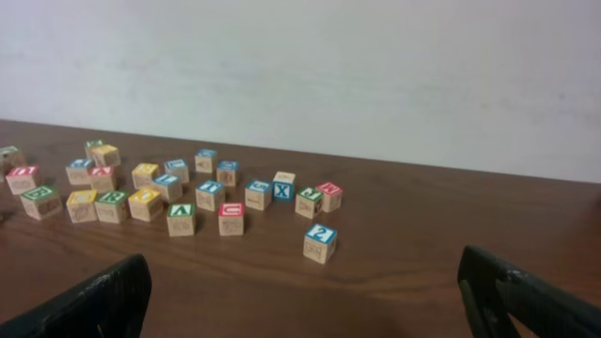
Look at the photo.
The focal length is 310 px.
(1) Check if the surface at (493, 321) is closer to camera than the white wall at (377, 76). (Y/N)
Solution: Y
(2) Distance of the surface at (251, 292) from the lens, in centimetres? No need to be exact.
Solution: The surface at (251, 292) sits about 31 centimetres away.
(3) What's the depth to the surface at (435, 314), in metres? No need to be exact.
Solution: It's roughly 0.30 metres from the lens.
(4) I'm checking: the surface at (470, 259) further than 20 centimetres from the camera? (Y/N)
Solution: N
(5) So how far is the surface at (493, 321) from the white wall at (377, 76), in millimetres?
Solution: 530 millimetres
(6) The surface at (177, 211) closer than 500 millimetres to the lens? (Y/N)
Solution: Y
